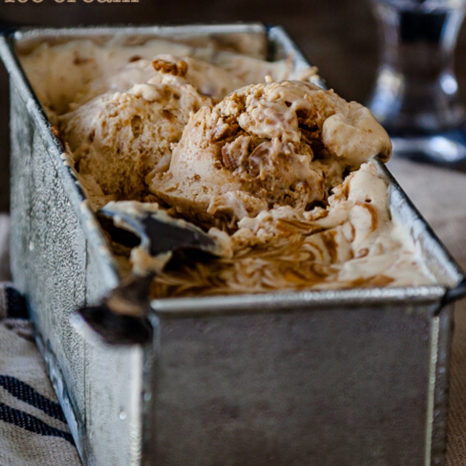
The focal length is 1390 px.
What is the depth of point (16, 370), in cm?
49.7
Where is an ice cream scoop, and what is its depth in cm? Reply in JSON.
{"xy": [267, 153], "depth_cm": 45.1}
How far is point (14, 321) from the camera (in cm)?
53.1
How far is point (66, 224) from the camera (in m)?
0.445
